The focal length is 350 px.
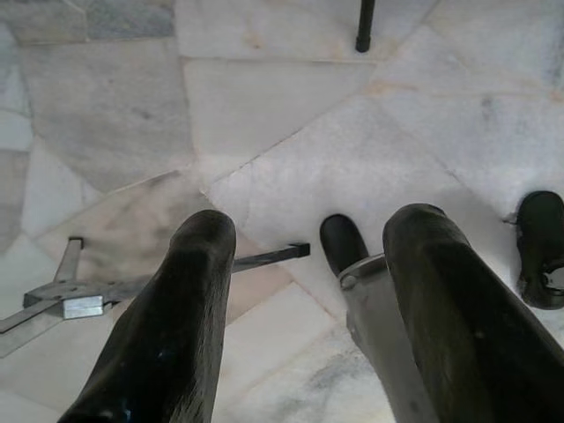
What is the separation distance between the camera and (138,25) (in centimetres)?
61.6

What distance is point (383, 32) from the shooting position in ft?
1.897

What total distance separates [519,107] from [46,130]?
83.5 cm

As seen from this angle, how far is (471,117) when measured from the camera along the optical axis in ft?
1.900

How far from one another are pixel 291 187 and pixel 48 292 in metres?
0.386

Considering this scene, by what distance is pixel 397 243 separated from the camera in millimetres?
94

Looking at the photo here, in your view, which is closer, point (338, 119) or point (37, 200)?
point (338, 119)

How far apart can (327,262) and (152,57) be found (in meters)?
0.476

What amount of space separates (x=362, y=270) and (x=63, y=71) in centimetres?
66.4

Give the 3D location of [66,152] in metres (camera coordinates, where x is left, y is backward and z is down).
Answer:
(0.404, -0.655, -0.117)

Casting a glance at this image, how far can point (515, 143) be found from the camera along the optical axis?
0.576 metres

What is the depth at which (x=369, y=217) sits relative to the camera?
0.609m

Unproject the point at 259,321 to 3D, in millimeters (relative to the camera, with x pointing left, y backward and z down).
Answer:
(41, -642, 194)

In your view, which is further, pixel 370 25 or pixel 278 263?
pixel 278 263

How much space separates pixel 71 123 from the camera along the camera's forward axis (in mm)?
648

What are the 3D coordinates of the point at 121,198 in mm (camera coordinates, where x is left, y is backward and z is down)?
(298, -651, -29)

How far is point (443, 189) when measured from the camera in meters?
0.595

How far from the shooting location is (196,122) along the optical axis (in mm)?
622

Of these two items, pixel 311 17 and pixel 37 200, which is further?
pixel 37 200

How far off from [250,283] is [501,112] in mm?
513

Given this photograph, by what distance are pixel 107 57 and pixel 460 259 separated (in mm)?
719
